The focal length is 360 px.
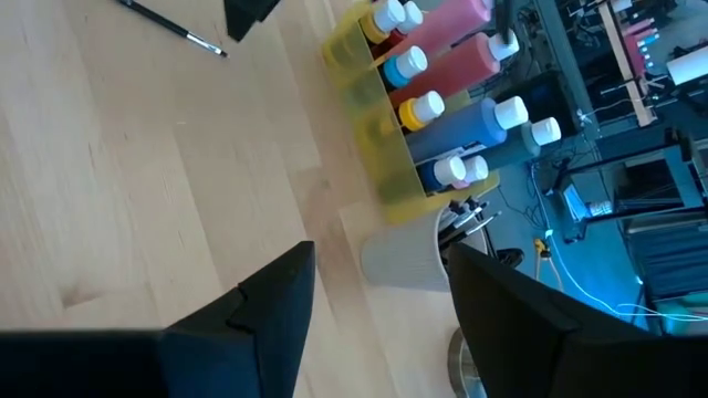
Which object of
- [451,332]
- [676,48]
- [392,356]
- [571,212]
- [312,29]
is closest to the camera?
[392,356]

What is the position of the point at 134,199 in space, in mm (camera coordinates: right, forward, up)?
(-156, 256, -2)

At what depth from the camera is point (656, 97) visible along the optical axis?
2473 millimetres

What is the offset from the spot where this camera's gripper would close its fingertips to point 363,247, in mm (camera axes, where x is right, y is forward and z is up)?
(1, 281, -36)

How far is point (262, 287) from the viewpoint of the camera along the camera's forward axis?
7.3 cm

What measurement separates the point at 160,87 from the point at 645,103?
305.1 centimetres

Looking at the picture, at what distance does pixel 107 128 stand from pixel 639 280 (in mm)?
5185

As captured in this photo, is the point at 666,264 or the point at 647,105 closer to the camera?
the point at 647,105

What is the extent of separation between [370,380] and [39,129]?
33.8 centimetres

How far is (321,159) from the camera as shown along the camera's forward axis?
0.382m

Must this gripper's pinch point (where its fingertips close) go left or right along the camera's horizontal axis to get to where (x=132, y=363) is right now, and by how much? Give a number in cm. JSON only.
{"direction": "left", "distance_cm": 3.1}

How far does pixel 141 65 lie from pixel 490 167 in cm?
38.8

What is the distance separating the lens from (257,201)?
0.320 meters

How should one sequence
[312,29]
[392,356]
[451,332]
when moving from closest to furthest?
[392,356] → [312,29] → [451,332]

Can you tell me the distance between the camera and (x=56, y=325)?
0.698 feet

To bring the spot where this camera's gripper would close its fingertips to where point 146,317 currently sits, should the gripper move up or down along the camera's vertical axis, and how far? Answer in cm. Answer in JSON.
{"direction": "down", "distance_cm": 6.4}

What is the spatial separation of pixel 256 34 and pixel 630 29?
120.64 inches

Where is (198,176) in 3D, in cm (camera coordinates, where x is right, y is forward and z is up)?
(-12.5, 29.1, 1.6)

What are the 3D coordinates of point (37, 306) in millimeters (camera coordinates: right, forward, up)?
(-185, 209, -65)

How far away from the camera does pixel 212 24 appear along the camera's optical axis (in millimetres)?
335

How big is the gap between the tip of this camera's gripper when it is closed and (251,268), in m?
0.219

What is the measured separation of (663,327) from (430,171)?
4.829 meters

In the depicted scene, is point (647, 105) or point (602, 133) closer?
point (647, 105)

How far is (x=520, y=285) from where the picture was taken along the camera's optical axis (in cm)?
7.6

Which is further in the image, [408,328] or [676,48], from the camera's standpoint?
[676,48]

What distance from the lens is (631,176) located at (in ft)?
11.744

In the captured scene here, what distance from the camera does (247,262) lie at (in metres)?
0.300
